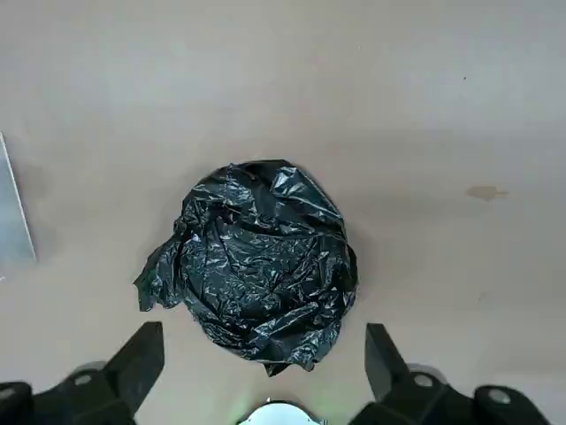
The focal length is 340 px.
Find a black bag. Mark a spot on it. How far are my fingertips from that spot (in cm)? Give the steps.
Where the fingertips would meet: pixel (266, 328), depth ≈ 15.6 cm
Black bag: pixel (258, 258), depth ≈ 62.0 cm
Ahead = object depth - fingertip depth = 62.0 - 15.6 = 46.4 cm
Right of the fingertips ≈ -3.8 cm
Down from the fingertips ≈ 2.4 cm
Straight-line distance = sqrt(ahead^2 + right^2 + down^2) = sqrt(46.4^2 + (-3.8)^2 + 2.4^2) = 46.6 cm
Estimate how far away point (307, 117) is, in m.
0.550
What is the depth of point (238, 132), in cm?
55.8
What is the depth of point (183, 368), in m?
0.703
